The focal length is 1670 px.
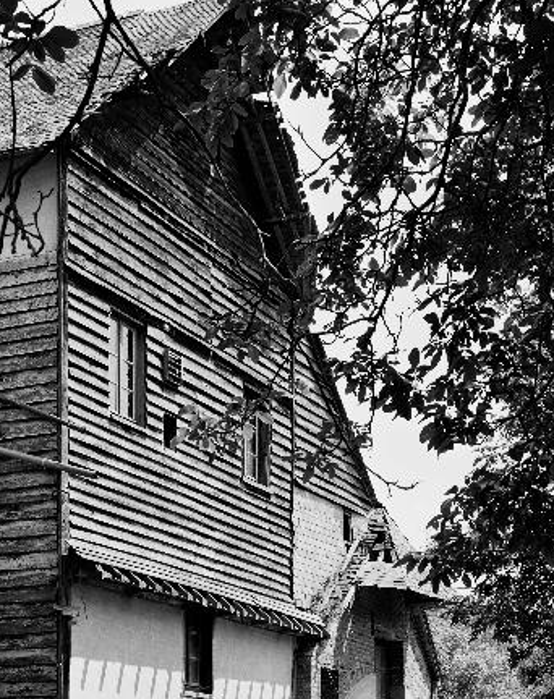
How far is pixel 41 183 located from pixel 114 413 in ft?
9.94

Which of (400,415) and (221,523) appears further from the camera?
(221,523)

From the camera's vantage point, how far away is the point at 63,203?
2064 cm

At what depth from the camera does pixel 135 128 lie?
22987mm

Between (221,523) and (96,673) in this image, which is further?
(221,523)

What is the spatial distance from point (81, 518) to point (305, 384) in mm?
8740

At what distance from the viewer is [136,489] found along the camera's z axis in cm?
2180

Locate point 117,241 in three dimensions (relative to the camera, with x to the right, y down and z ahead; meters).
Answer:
(-2.08, -1.40, 21.94)

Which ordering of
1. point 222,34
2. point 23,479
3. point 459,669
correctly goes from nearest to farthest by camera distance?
point 23,479 < point 222,34 < point 459,669

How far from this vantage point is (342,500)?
29816mm

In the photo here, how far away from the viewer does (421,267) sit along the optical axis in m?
9.48

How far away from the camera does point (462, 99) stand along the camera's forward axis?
8.94m

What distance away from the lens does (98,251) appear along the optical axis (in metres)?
21.4

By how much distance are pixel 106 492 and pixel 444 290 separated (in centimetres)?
1161

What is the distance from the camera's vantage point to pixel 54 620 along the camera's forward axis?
1953 centimetres

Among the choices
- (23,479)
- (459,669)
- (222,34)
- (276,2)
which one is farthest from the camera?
(459,669)

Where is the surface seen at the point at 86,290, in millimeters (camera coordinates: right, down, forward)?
(-2381, -736, 21029)

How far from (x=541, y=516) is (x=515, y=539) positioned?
0.22 m

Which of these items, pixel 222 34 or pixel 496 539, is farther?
pixel 222 34

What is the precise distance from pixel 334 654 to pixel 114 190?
9.88 m

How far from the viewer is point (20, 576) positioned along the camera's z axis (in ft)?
64.7

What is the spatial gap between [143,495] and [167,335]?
241 centimetres

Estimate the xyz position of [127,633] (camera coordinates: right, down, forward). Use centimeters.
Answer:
(-190, 360, 2103)
